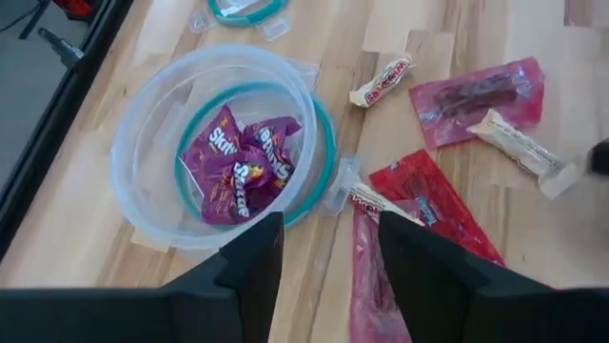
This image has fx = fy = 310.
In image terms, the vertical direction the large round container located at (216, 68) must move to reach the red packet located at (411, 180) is down.
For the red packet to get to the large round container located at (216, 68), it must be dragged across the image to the left.
